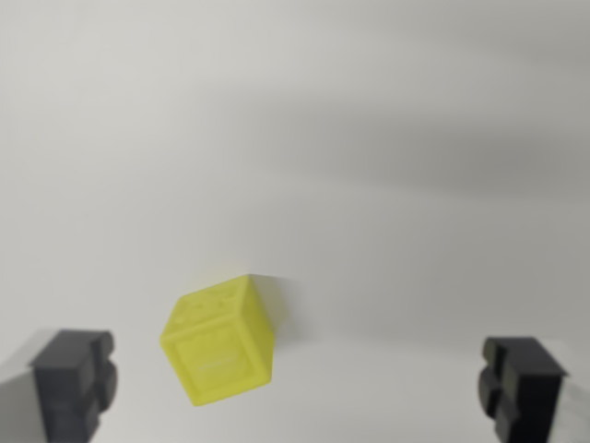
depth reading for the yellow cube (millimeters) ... 291
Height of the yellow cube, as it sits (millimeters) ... 52
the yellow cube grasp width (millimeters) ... 73
